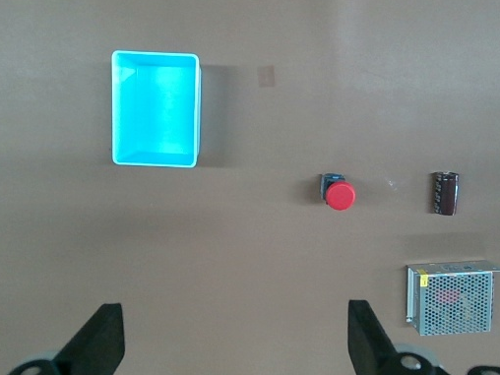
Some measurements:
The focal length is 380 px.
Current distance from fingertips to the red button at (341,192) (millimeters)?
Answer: 353 mm.
